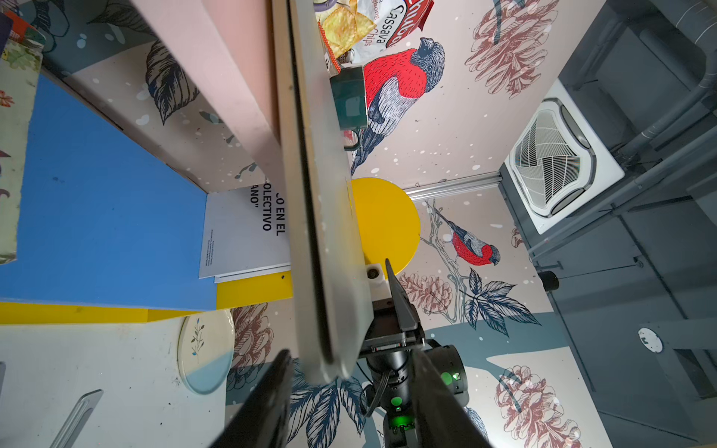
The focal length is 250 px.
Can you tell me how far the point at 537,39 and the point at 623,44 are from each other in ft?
6.618

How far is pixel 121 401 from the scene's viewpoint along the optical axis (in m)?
0.410

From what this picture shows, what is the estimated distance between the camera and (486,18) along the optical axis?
0.460m

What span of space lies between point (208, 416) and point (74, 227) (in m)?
0.549

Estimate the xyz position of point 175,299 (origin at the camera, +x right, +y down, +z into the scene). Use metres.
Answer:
(-0.264, 0.112, 0.373)

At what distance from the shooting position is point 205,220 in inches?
18.35

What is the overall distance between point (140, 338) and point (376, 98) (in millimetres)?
654

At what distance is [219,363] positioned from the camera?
2.148 ft

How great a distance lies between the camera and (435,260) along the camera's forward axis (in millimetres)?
819

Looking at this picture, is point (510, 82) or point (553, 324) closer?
point (510, 82)

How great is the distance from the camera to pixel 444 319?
0.748 metres

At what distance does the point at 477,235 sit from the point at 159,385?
2.937 feet

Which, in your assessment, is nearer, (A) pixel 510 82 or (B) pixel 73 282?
(B) pixel 73 282

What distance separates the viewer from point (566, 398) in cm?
64.0

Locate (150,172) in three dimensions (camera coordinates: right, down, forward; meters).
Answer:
(-0.292, -0.062, 0.361)

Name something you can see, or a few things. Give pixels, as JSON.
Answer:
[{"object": "laptop", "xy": [326, 241]}]

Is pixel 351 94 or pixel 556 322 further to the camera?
pixel 556 322

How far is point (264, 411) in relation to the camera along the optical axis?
64 millimetres
